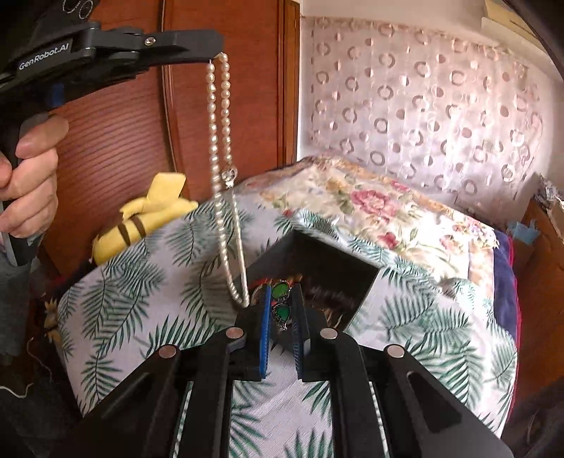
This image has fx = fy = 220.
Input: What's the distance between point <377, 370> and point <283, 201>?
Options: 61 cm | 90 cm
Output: 90 cm
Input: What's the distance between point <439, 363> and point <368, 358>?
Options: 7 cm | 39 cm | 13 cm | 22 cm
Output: 22 cm
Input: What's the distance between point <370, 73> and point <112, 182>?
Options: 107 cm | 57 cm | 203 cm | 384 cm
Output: 203 cm
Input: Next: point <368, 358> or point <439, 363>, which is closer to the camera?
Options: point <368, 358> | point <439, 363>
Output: point <368, 358>
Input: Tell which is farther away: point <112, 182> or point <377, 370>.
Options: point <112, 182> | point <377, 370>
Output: point <112, 182>
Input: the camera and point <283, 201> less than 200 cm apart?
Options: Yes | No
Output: Yes
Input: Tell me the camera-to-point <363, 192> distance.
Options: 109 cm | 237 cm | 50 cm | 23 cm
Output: 109 cm
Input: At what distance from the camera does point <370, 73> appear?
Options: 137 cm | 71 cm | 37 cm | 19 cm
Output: 137 cm
